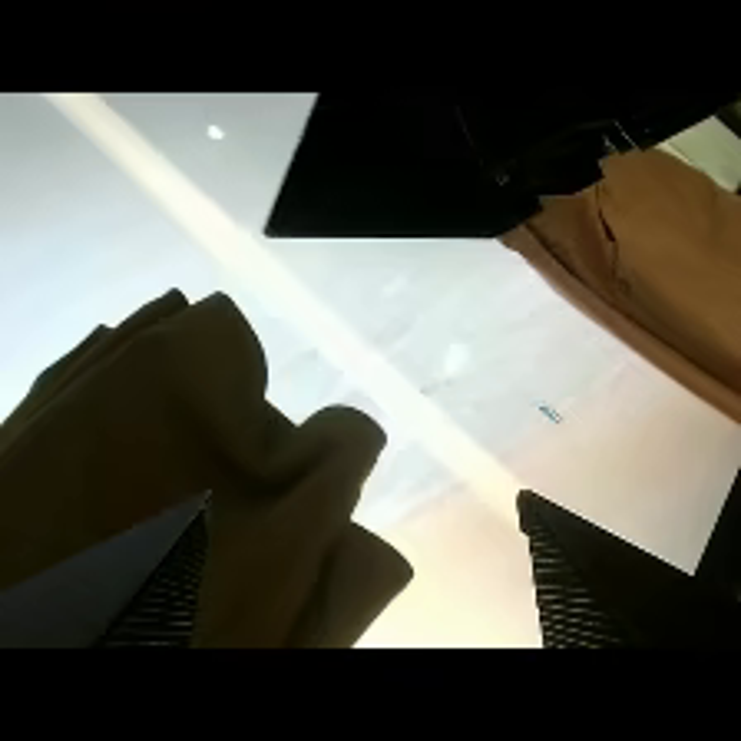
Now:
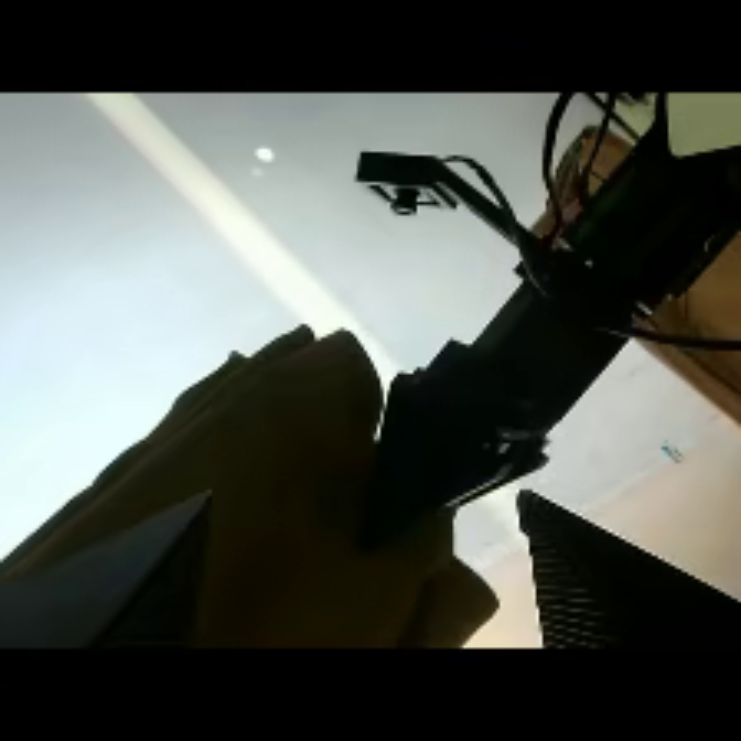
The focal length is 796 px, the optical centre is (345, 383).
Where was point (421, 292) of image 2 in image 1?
[325, 261]
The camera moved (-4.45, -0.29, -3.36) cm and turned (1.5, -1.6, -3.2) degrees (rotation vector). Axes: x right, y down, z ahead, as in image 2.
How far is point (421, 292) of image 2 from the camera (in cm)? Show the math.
Match in image 1: (325, 261)
Lens distortion: small
Corrected for the turn = (325, 261) rotated by (-1.5, 1.6, 3.2) degrees = (353, 282)
Disparity in x = 353 - 421 = -68 px
Pixels from centre = 353 - 345 = 8 px
Depth = (focal length * move right - pixels from centre * move ahead) / disparity = (796 * (-4.45) - 8 * (-3.36)) / (-68) = (-3542.2 - (-26.88)) / (-68) = -3515.32 / (-68) = 51.7 cm
